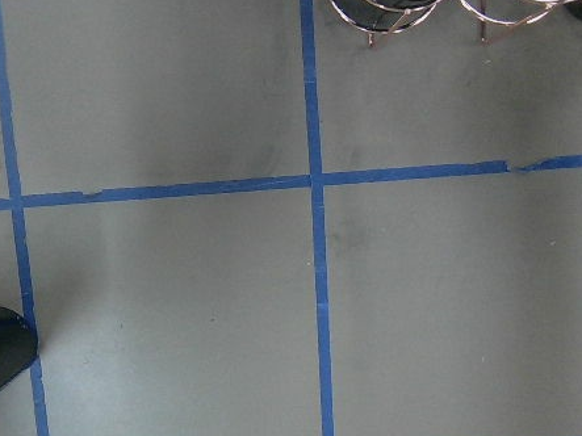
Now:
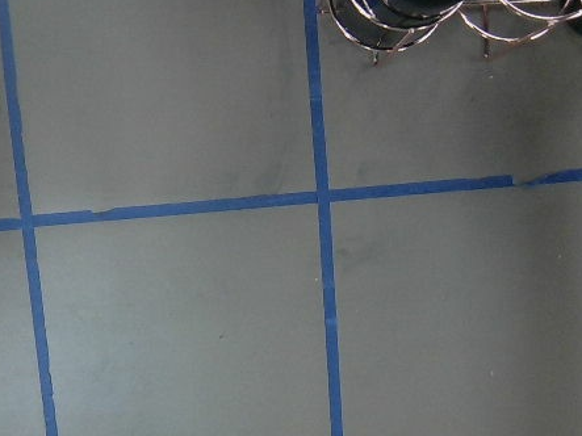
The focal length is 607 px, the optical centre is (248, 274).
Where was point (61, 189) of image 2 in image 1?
[50, 170]
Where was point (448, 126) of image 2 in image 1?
[443, 110]
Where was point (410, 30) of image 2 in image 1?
[406, 11]
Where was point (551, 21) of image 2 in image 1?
[549, 4]
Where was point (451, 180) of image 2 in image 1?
[445, 165]
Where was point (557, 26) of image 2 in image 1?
[555, 10]
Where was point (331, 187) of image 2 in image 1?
[324, 170]
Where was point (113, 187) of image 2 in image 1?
[104, 168]
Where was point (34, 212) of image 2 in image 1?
[24, 192]
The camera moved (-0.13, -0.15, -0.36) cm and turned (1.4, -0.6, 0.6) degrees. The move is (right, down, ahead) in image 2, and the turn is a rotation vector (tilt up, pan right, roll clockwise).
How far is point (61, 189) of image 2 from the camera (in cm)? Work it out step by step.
Same point in image 1: (50, 170)
Lens distortion: small
Without the rotation = (50, 170) rotated by (-1.4, 0.6, -0.6) degrees = (57, 188)
Disparity in x = 57 - 61 = -4 px, too small to triangulate
Estimated depth ≈ 49.6 cm
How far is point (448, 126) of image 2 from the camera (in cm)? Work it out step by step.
Same point in image 1: (443, 110)
Lens distortion: small
Without the rotation = (443, 110) rotated by (-1.4, 0.6, -0.6) degrees = (447, 123)
Disparity in y = 123 - 126 = -3 px, too small to triangulate
Estimated depth ≈ 48.5 cm
